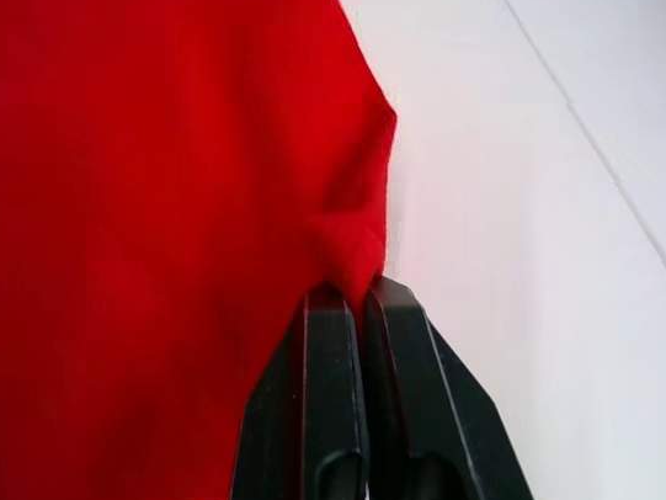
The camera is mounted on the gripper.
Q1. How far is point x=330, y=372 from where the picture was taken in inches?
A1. 2.5

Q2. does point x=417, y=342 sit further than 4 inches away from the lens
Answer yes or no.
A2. No

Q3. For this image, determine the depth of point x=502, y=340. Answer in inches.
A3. 6.9

